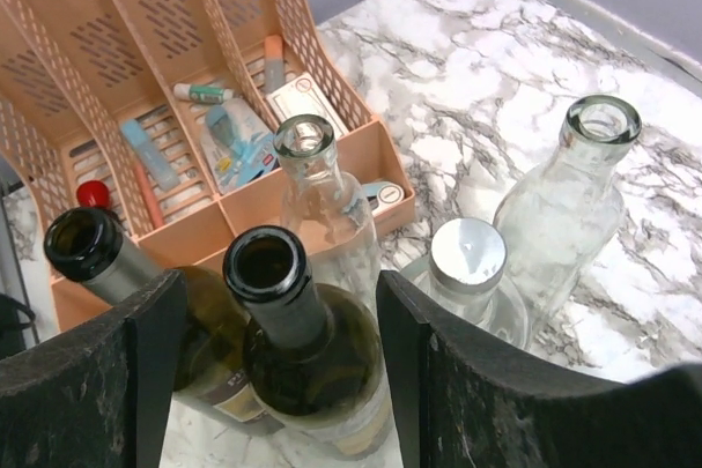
1. Scanning the image like a line of English text, which would you come to first, the short bottle at pixel (456, 274) or the wine bottle at pixel (91, 253)?
the wine bottle
2. To stop the silver cap at pixel (466, 243) from being pushed sideways into the wine bottle at pixel (91, 253), which side of the silver cap at pixel (466, 243) should a stopper go on, right or left, as the camera sees it?
left
